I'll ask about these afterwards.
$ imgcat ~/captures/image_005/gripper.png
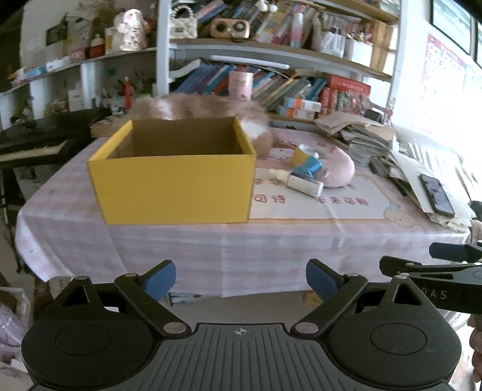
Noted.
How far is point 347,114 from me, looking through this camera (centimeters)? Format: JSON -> {"value_cm": 75.2}
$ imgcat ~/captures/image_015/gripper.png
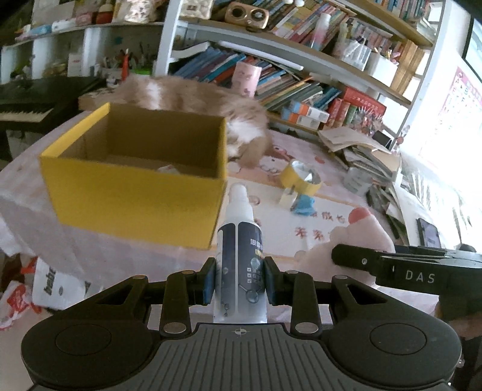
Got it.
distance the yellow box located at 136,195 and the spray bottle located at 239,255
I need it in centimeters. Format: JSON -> {"value_cm": 15.7}
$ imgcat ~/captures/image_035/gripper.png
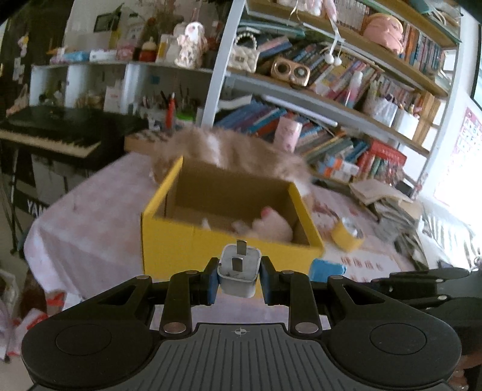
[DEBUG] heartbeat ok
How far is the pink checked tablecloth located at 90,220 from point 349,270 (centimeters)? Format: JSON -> {"value_cm": 54.4}
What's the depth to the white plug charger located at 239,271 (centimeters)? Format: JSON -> {"value_cm": 12.3}
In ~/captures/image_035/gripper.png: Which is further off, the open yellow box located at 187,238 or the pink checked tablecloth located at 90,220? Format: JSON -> {"value": "pink checked tablecloth"}
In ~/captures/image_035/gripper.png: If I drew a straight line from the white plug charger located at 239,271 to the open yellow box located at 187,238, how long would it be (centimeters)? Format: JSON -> {"value_cm": 14.9}
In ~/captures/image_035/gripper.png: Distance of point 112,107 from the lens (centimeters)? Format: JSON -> {"value_cm": 82.6}
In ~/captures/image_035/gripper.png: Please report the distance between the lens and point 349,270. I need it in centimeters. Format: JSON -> {"value_cm": 43.9}
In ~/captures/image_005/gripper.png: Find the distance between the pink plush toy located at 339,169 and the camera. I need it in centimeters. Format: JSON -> {"value_cm": 43.9}
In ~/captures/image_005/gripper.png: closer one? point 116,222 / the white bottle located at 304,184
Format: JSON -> {"value": "point 116,222"}
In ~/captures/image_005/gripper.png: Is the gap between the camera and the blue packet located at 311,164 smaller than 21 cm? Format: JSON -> {"value": false}
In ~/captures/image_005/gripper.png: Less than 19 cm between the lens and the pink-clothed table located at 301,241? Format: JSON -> {"value": false}
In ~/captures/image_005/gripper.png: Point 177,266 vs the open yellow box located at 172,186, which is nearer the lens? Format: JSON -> {"value": "open yellow box located at 172,186"}
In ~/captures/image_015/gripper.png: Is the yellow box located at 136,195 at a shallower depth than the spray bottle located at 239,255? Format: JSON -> {"value": false}
